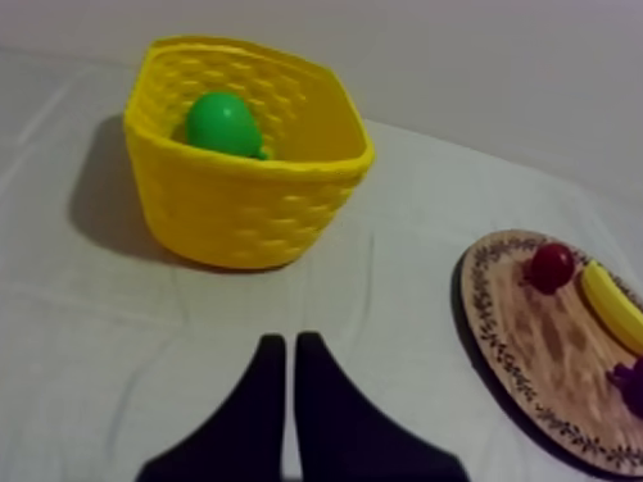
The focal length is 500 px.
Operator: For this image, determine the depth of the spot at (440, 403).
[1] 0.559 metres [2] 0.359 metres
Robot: 2
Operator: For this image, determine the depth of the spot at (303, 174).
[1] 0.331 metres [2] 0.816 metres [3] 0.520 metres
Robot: 1
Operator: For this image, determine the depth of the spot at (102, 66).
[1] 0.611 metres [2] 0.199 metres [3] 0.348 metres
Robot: 1
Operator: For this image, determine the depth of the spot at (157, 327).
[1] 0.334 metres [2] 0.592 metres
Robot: 1
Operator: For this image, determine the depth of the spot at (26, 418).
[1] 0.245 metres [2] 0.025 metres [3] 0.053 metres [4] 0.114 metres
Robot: 1
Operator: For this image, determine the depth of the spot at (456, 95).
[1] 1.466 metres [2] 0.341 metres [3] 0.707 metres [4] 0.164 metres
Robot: 3
